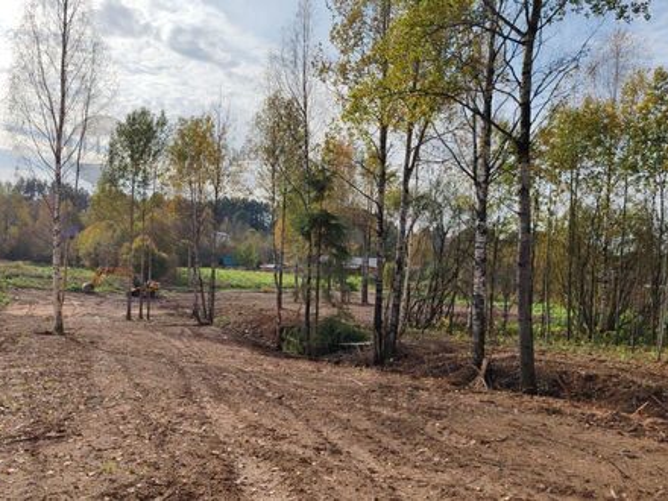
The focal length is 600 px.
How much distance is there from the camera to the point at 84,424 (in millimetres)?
8184

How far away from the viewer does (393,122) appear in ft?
48.4

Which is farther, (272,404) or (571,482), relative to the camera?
(272,404)

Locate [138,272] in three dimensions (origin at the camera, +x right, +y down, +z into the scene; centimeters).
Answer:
(-1528, 172, 4672)

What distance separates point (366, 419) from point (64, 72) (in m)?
16.2

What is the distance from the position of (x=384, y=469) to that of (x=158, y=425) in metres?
3.42

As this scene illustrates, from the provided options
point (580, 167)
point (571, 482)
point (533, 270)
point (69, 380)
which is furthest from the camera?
point (533, 270)

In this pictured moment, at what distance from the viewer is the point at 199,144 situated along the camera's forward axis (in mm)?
28311

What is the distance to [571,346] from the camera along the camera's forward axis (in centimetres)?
1993

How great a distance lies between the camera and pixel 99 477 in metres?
6.05

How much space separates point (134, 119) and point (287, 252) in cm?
1164

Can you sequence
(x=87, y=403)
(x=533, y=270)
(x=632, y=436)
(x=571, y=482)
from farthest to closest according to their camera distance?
(x=533, y=270) → (x=87, y=403) → (x=632, y=436) → (x=571, y=482)

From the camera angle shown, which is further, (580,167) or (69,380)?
(580,167)

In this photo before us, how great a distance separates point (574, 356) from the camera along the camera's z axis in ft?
51.0

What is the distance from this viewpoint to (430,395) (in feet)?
35.2

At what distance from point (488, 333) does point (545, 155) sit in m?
7.24

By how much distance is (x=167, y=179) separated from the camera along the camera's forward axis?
29.9 meters

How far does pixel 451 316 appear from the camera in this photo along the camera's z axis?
2668 cm

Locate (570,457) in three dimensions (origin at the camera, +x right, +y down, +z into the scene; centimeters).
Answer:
(275, 242, 702)

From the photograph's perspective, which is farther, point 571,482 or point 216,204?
point 216,204

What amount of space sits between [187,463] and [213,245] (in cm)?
2384

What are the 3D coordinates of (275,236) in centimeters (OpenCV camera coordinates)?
(-326, -81, 3337)

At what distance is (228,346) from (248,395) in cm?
1067
